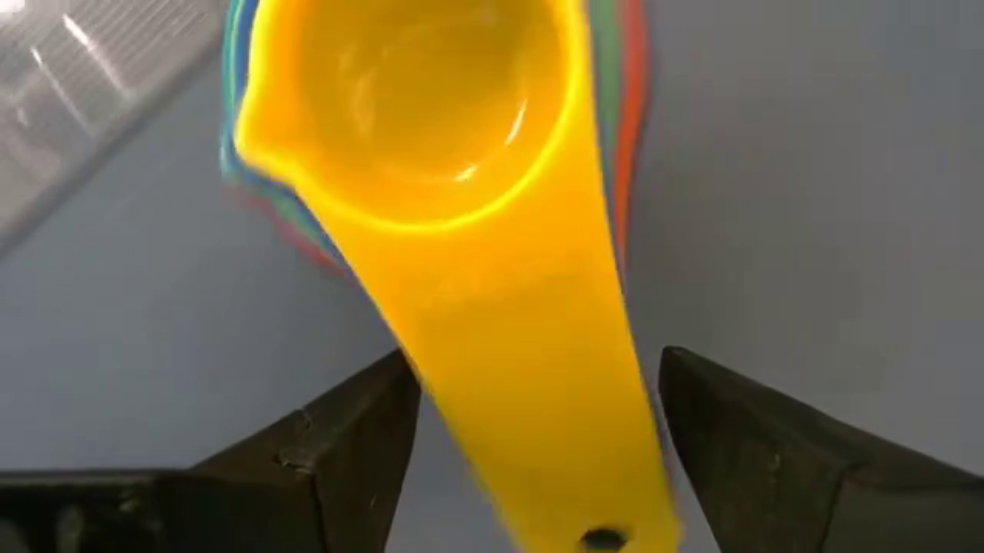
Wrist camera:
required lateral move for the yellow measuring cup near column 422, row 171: left
